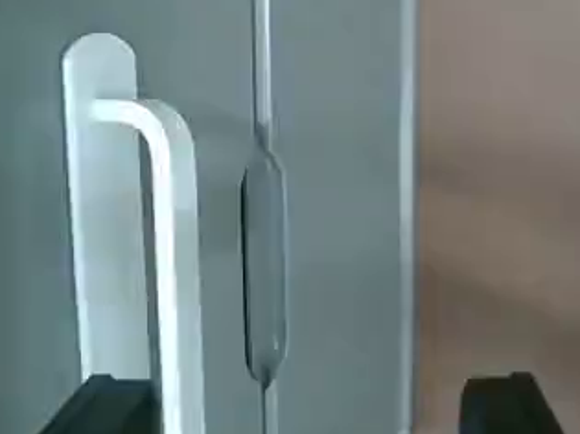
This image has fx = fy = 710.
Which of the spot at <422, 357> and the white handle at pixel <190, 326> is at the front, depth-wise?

the white handle at pixel <190, 326>

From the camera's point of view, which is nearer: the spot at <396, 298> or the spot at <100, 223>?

the spot at <100, 223>

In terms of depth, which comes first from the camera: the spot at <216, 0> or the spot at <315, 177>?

the spot at <216, 0>

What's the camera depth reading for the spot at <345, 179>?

387 mm

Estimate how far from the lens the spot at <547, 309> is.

430 mm

